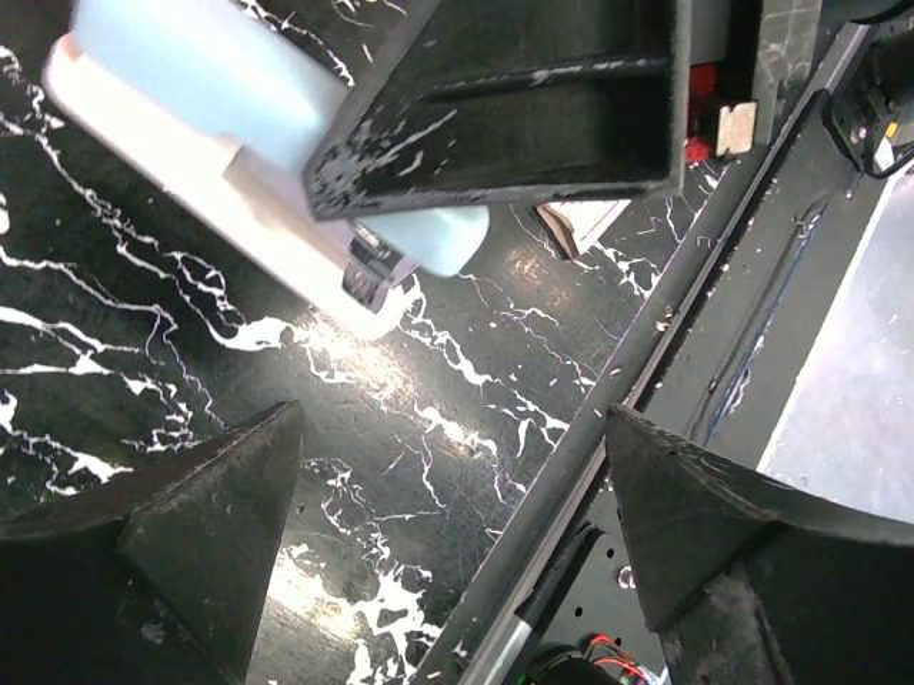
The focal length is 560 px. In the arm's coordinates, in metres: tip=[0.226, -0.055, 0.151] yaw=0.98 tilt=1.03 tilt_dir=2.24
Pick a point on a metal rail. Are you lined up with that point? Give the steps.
Metal rail: pixel (671, 343)
Going straight down, the gripper lands at: (322, 408)
Error right in the image ≈ 0.251 m
Error up in the image ≈ 0.048 m
Image right, in the arm's axes = (cos(yaw), sin(yaw)) = (cos(0.98), sin(0.98)) = (0.557, 0.830)
Image up, in the arm's axes = (-sin(yaw), cos(yaw)) = (-0.830, 0.557)
Move = error right × image right + error up × image up = 0.251 × (0.557, 0.830) + 0.048 × (-0.830, 0.557) = (0.100, 0.235) m
Goal = tip + move = (0.226, -0.055) + (0.100, 0.235) = (0.326, 0.180) m
Length of the move = √(0.100² + 0.235²) = 0.255 m
Lined up (within 0.02 m)? 0.255 ≥ 0.02, so no
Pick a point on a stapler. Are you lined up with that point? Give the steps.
Stapler: pixel (214, 114)
Going straight down, the gripper lands at: (322, 408)
Error right in the image ≈ -0.062 m
Error up in the image ≈ 0.069 m
Image right, in the arm's axes = (cos(yaw), sin(yaw)) = (cos(0.98), sin(0.98)) = (0.557, 0.830)
Image up, in the arm's axes = (-sin(yaw), cos(yaw)) = (-0.830, 0.557)
Move = error right × image right + error up × image up = -0.062 × (0.557, 0.830) + 0.069 × (-0.830, 0.557) = (-0.092, -0.013) m
Goal = tip + move = (0.226, -0.055) + (-0.092, -0.013) = (0.134, -0.068) m
Length of the move = √((-0.092)² + (-0.013)²) = 0.093 m
Lined up (within 0.02 m)? 0.093 ≥ 0.02, so no
